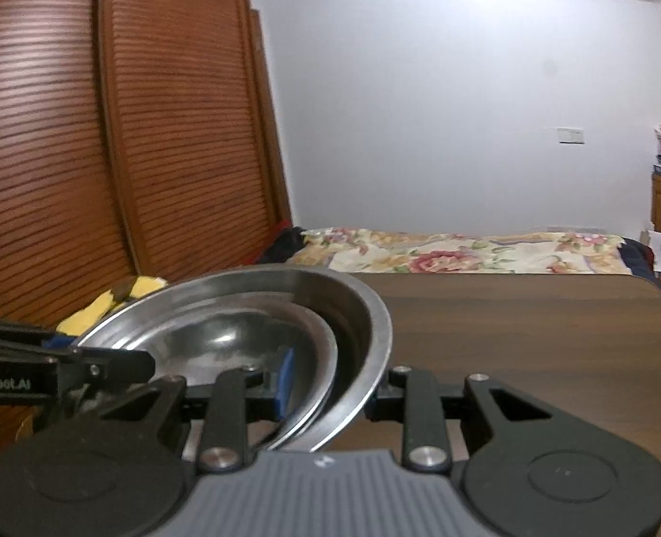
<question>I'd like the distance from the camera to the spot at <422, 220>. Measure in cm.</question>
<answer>roughly 208.0 centimetres</answer>
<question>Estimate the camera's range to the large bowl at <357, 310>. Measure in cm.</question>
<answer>roughly 15.8 centimetres</answer>
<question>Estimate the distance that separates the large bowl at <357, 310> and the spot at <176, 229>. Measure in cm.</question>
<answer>roughly 96.2 centimetres</answer>
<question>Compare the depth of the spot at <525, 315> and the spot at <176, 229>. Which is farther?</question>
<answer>the spot at <176, 229></answer>
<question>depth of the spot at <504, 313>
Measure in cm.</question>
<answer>roughly 33.8 centimetres</answer>
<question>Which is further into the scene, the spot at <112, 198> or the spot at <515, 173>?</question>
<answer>the spot at <515, 173></answer>
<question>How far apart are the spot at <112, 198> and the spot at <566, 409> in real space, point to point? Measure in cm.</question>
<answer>roughly 100.1 centimetres</answer>
